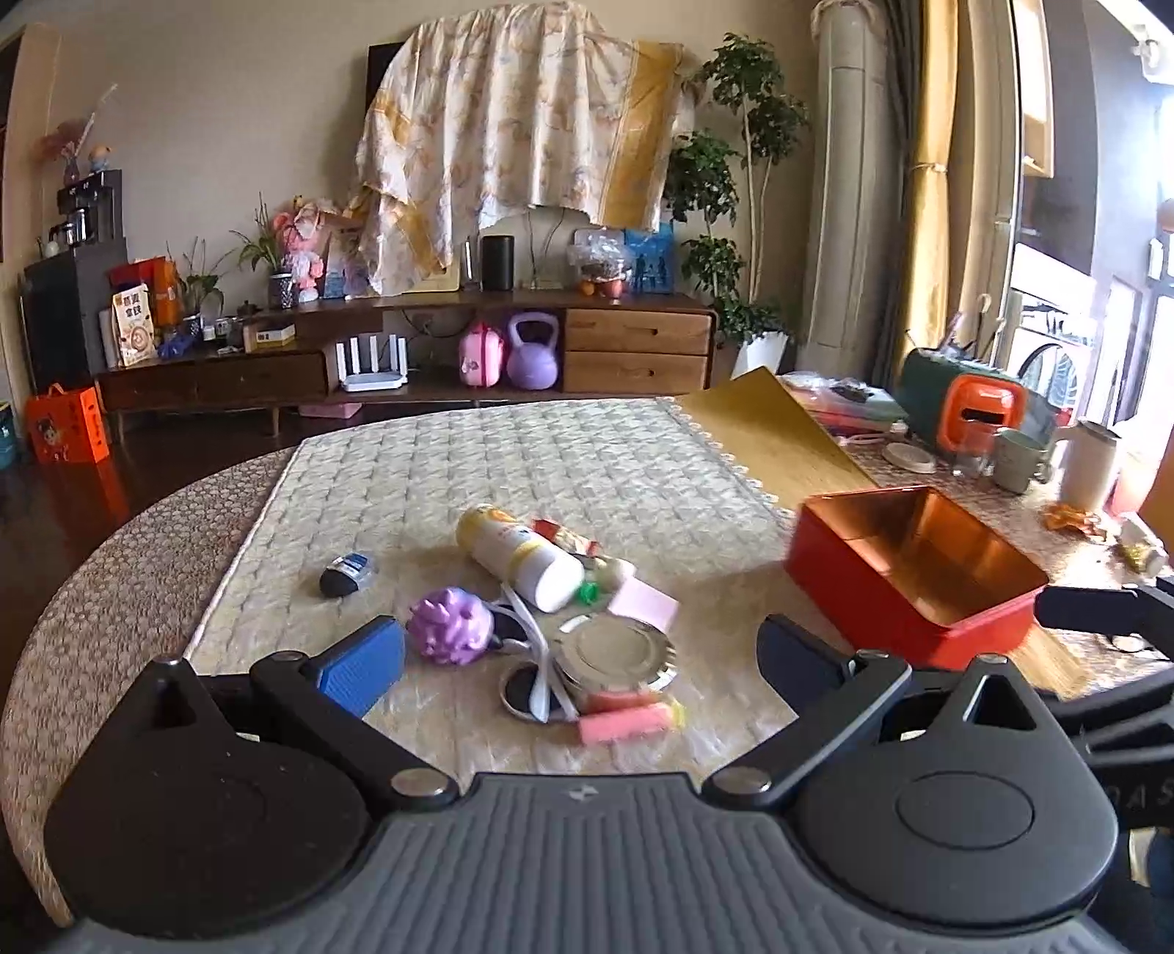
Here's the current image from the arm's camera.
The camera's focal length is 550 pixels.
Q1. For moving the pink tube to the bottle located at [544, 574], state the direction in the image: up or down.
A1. Up

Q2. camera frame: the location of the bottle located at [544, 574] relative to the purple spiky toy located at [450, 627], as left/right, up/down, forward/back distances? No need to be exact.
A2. 5 cm to the right / 2 cm up / 6 cm forward

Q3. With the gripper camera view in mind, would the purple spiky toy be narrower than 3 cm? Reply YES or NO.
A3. NO

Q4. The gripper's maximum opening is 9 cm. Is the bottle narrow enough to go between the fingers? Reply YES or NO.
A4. YES

